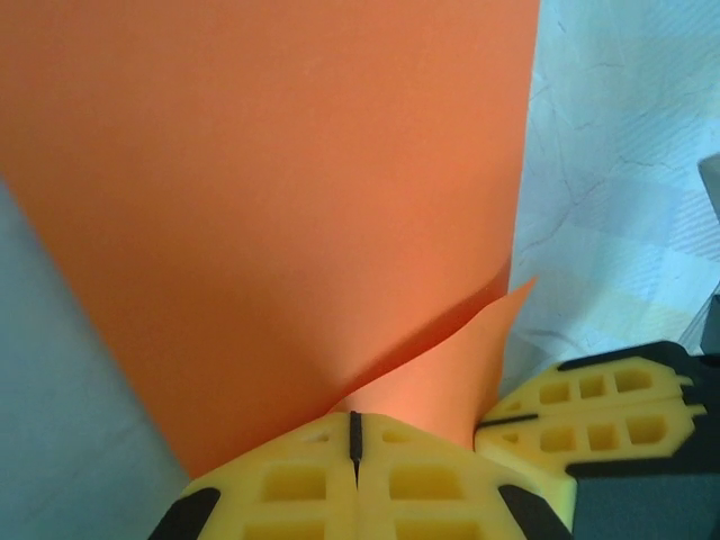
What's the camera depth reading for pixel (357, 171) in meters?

It's roughly 0.079 m from the lens.

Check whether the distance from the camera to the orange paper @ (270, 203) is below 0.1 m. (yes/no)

Yes.

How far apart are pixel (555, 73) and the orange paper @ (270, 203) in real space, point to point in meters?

About 0.089 m, straight-line.

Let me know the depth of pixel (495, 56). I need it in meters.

0.095 m, roughly.

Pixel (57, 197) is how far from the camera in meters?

The depth is 0.050 m.

